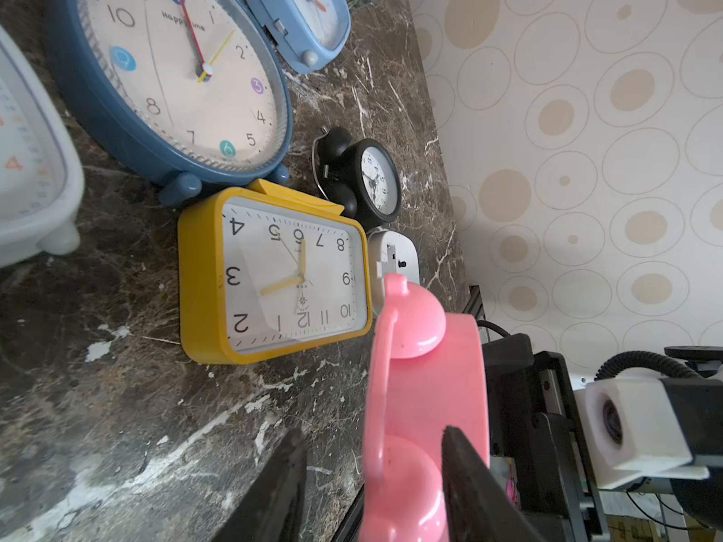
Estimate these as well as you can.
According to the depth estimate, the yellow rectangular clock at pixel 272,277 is 20.9 cm from the camera.
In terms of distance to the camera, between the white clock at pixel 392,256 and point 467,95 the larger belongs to point 467,95.
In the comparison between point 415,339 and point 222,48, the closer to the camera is point 415,339.
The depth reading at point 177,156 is 16.0 cm.
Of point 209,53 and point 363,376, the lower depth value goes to point 209,53.
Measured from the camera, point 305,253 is 23.3 cm away.
